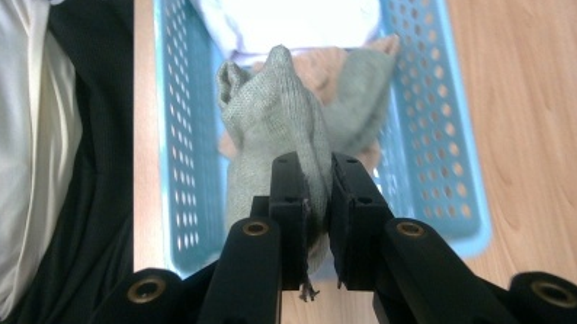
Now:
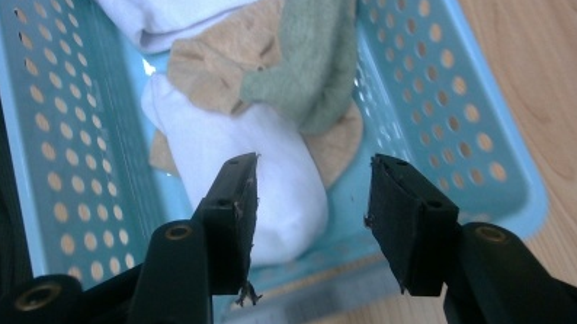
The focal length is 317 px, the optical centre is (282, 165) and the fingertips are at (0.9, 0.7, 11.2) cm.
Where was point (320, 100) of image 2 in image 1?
[357, 136]
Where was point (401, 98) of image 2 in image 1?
[411, 144]
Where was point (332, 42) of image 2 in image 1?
[376, 99]
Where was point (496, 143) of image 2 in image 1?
[468, 190]
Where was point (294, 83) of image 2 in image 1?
[345, 121]
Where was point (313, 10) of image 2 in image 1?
[368, 74]
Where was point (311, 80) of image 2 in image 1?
[357, 122]
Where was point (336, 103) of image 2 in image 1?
[366, 139]
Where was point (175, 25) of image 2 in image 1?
[257, 50]
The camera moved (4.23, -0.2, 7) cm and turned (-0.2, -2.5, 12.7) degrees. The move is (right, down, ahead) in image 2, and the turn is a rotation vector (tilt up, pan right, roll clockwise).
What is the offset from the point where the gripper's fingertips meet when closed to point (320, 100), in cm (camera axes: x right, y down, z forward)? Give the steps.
Match in image 1: (357, 136)
Lens distortion: small
Corrected for the turn = (357, 136) rotated by (0.2, 2.5, -12.7) degrees = (363, 117)
Parallax in x = 363 - 320 = 43 px
Pixels from centre = 363 - 282 = 81 px
Depth = (focal length · move right - pixels from centre · move ahead) / parallax = (317 · 4.23 - 81 · 7) / 43 = (1340.91 - 567) / 43 = 773.91 / 43 = 18.0 cm
Right of the camera = (x - centre x) · depth / focal length = (320 - 282) · 18.0 / 317 = 2.2 cm
Down from the camera = (y - centre y) · depth / focal length = (100 - 165) · 18.0 / 317 = -3.7 cm
From the fingertips = (right, down, depth) - fingertips = (2.2, -3.7, 18.0) - (0.9, 0.7, 11.2) = (1.3, -4.4, 6.8) cm
Would closing now pinch that exact spot? no
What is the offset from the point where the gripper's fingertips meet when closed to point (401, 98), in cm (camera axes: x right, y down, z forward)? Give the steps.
Match in image 1: (411, 144)
Lens distortion: small
Corrected for the turn = (411, 144) rotated by (0.2, 2.5, -12.7) degrees = (419, 113)
Parallax in x = 419 - 401 = 18 px
Pixels from centre = 419 - 282 = 137 px
Depth = (focal length · move right - pixels from centre · move ahead) / parallax = (317 · 4.23 - 137 · 7) / 18 = (1340.91 - 959) / 18 = 381.91 / 18 = 21.2 cm
Right of the camera = (x - centre x) · depth / focal length = (401 - 282) · 21.2 / 317 = 8.0 cm
Down from the camera = (y - centre y) · depth / focal length = (98 - 165) · 21.2 / 317 = -4.5 cm
From the fingertips = (right, down, depth) - fingertips = (8.0, -4.5, 21.2) - (0.9, 0.7, 11.2) = (7.1, -5.2, 10.0) cm
Would closing now pinch that exact spot? no
